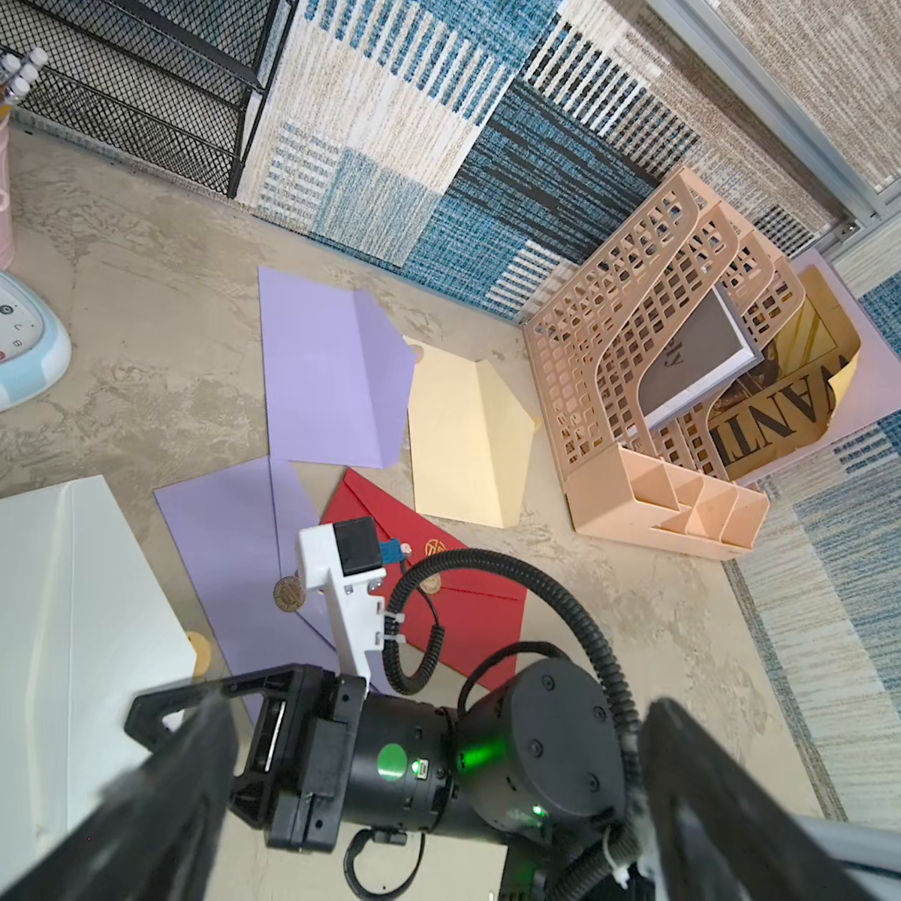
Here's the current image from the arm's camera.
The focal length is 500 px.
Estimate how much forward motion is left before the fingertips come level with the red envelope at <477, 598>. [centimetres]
Close to 29.9 cm.

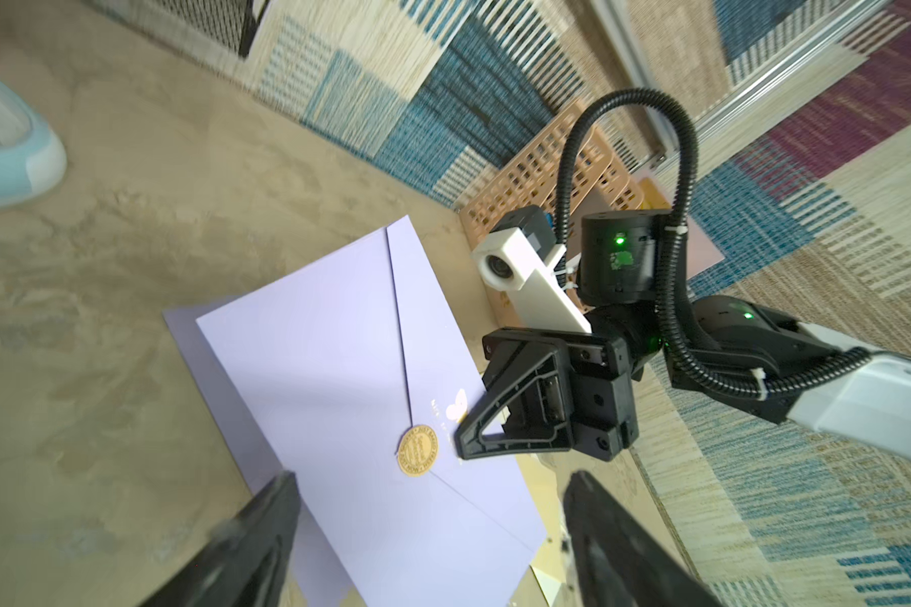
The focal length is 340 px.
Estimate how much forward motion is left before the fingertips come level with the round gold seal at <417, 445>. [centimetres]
Close to 7.0 cm.

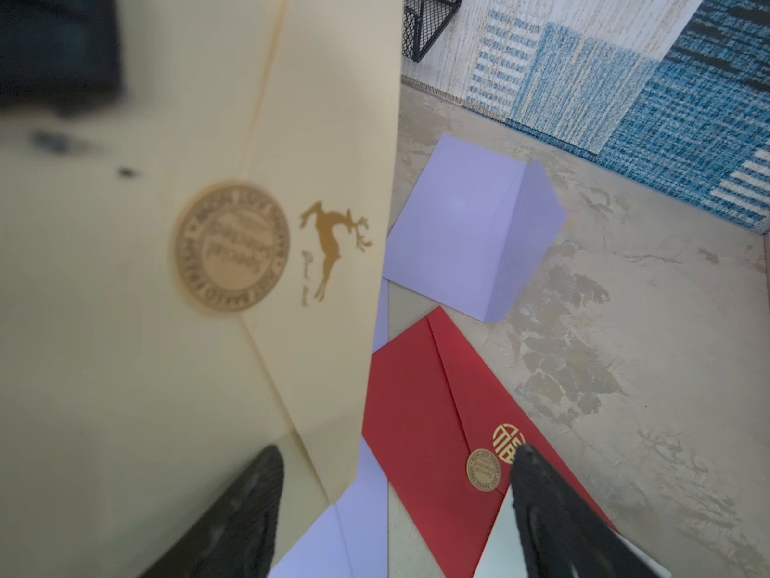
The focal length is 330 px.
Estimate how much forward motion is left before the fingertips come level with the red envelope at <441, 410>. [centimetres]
Close to 12.2 cm.

